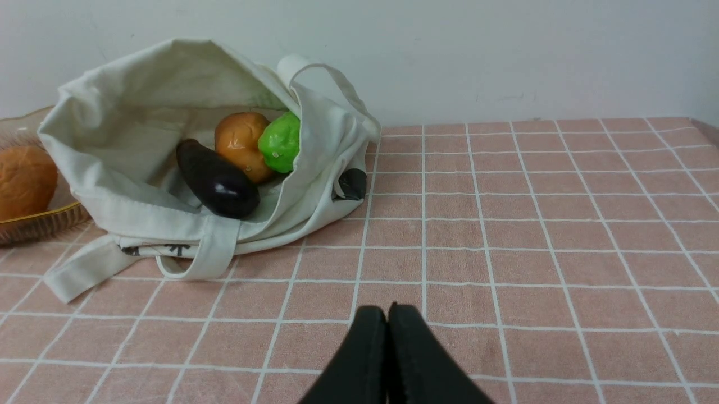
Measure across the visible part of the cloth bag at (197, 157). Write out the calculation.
Real size ≈ 28.3 cm
Opposite edges: (67, 180), (380, 127)
Size in the image = √((380 − 67)² + (180 − 127)²) = 317 px
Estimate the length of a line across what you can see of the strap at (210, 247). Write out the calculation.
Real size ≈ 6.0 cm
Opposite edges: (173, 278), (240, 223)
Size in the image = √((240 − 173)² + (278 − 223)²) = 87 px
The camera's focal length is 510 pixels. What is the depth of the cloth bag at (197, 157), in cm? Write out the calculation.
Depth = focal length × real size / size in the image = 510 × 28.3 / 317 = 45.5 cm
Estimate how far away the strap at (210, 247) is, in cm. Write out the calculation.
Depth = focal length × real size / size in the image = 510 × 6.0 / 87 = 35.2 cm
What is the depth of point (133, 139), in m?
0.445
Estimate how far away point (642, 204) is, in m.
0.433
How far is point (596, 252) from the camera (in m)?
0.382
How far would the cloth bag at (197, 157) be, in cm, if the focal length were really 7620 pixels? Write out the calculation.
Depth = focal length × real size / size in the image = 7620 × 28.3 / 317 = 680.3 cm
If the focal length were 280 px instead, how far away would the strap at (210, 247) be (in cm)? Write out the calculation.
Depth = focal length × real size / size in the image = 280 × 6.0 / 87 = 19.3 cm
